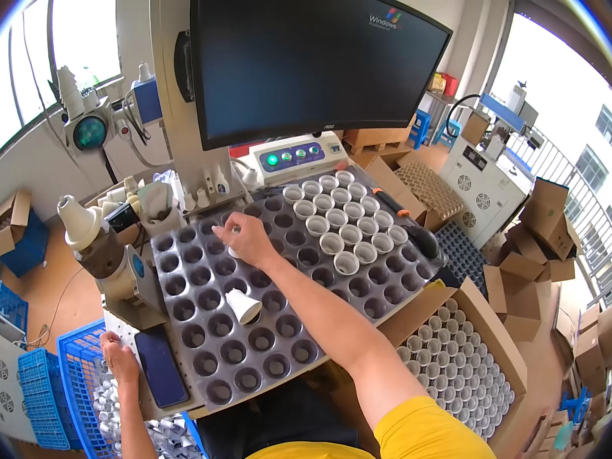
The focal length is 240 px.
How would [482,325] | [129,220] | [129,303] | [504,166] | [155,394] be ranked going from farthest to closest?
[504,166]
[482,325]
[129,220]
[129,303]
[155,394]

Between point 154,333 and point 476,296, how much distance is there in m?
0.983

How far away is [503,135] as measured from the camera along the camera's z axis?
1074 millimetres

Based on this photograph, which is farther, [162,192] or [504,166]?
[504,166]

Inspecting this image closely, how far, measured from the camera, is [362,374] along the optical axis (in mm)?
281

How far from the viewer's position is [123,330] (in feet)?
1.141

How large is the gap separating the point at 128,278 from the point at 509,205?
2041mm

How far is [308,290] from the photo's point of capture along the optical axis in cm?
36.5

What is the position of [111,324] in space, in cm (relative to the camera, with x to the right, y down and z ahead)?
(-42.6, 20.2, 34.9)

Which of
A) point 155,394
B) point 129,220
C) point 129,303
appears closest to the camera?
point 155,394

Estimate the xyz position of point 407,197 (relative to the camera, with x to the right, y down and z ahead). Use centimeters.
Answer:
(67.7, -21.8, 146.5)

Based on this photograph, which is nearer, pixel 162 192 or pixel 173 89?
pixel 173 89

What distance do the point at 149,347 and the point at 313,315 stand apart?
1.070 ft

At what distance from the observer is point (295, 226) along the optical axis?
20.75 inches

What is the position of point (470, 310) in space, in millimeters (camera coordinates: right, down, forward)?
(569, 270, 628)

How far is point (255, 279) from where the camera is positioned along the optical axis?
17.17 inches

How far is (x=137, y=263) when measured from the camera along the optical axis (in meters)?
0.312

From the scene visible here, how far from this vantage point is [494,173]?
47.36 inches

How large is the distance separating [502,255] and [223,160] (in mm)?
2796

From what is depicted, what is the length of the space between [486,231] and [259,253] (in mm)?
1787

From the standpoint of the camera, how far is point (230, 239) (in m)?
0.404

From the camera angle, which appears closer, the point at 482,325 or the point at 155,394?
the point at 155,394

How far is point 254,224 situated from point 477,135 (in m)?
1.646
